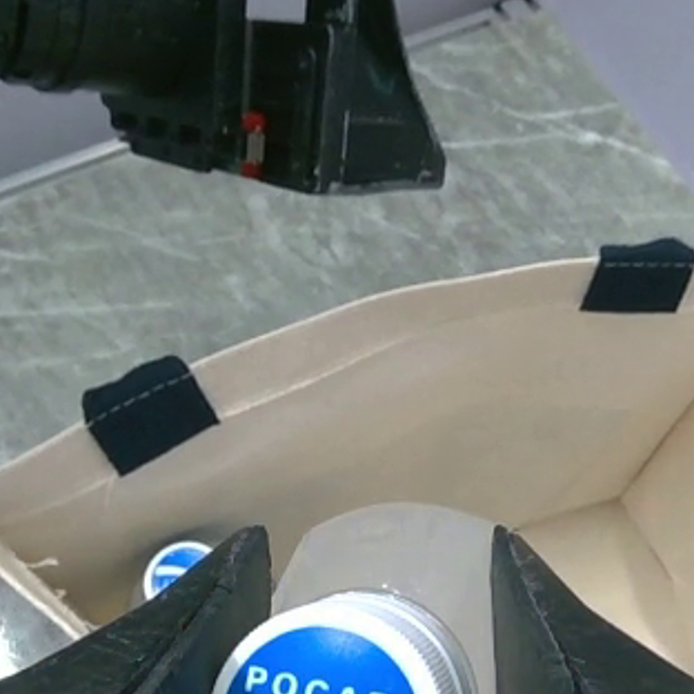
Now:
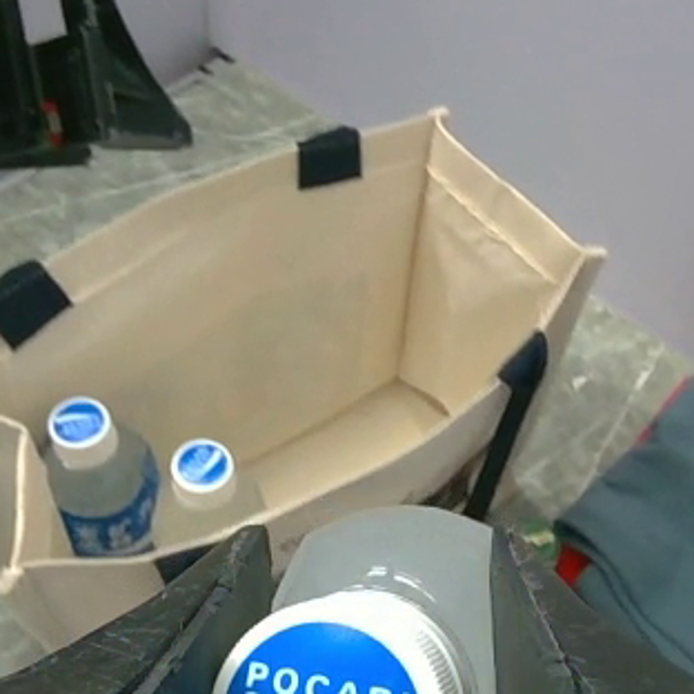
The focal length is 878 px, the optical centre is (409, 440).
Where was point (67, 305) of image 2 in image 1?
[212, 423]
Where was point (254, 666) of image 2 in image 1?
moved
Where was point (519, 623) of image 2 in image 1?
on the gripper
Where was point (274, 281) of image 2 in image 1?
[505, 397]
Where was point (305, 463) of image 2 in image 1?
hidden
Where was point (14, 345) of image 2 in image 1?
[123, 470]
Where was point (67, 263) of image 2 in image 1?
[225, 367]
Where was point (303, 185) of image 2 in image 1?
[588, 307]
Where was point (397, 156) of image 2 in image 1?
out of view
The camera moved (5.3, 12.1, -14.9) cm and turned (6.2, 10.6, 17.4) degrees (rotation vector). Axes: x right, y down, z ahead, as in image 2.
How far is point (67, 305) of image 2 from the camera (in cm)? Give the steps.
Same point in image 1: (212, 423)
Lens distortion: small
Corrected for the turn = (212, 423) rotated by (-6.2, -10.6, -17.4) degrees = (51, 609)
Parallax in y = 609 - 305 = 304 px
Pixels from centre = 609 - 440 = 169 px
Depth = (focal length * move down - pixels from centre * move ahead) / parallax = (878 * 12.1 - 169 * (-14.9)) / 304 = (10623.8 - (-2518.1)) / 304 = 13141.9 / 304 = 43.2 cm
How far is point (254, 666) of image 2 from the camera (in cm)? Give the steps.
Same point in image 1: it moved, so can't triangulate
Depth by eye ≈ 10.4 cm
